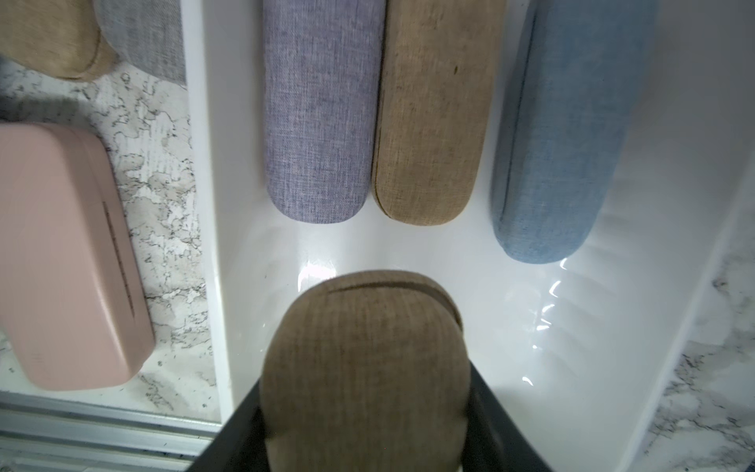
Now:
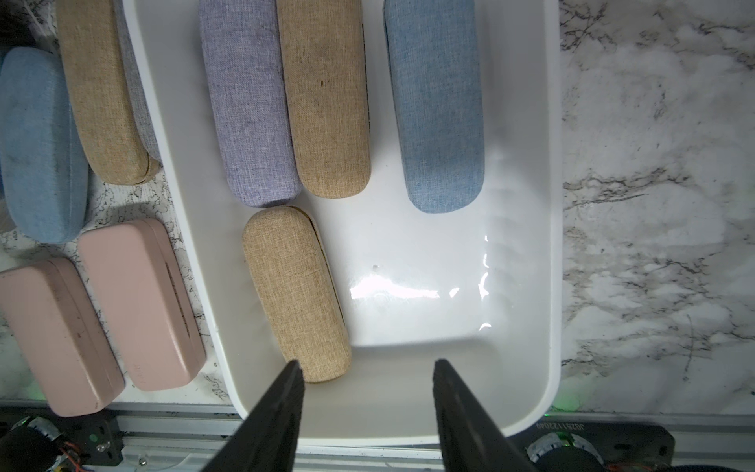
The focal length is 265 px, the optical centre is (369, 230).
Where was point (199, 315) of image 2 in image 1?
[153, 297]
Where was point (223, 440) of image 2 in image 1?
[146, 455]
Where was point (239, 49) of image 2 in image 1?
out of view
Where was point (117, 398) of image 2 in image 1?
out of view
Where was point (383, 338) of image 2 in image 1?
hidden
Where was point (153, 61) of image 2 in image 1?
out of view
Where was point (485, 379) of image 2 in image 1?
hidden
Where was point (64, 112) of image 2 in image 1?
out of view
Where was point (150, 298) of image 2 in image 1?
[88, 261]
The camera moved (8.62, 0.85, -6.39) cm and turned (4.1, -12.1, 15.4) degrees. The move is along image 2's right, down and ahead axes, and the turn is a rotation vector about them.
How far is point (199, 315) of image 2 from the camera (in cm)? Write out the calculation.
In image 1: (153, 297)
Lens distortion: small
With the camera's turn undone = (153, 297) rotated by (-4.1, 12.1, -15.4) degrees = (253, 351)
Shift in x = 253 - 199 = 54 px
Pixels from centre = 253 - 369 = -116 px
Depth = (focal length · move right - pixels from centre · move ahead) / shift = (265 · 8.62 - (-116) · (-6.39)) / 54 = (2284.3 - 741.24) / 54 = 1543.06 / 54 = 28.6 cm
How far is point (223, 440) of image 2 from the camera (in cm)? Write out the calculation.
In image 1: (146, 455)
Lens distortion: small, but non-square pixels can throw off triangulation
Depth by eye ≈ 31.2 cm
